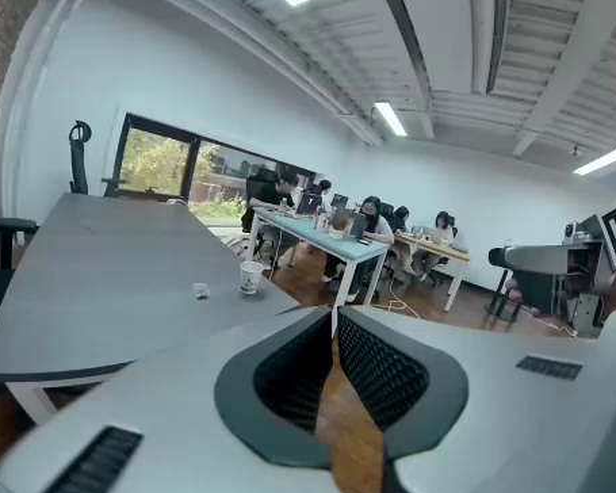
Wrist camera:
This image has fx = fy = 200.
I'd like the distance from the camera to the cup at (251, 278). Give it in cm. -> 65 cm
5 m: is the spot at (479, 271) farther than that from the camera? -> no
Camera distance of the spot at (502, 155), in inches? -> 102 in
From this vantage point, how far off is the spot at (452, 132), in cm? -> 310 cm
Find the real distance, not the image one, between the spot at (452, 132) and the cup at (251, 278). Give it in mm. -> 4642 mm
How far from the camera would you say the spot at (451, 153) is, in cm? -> 324 cm
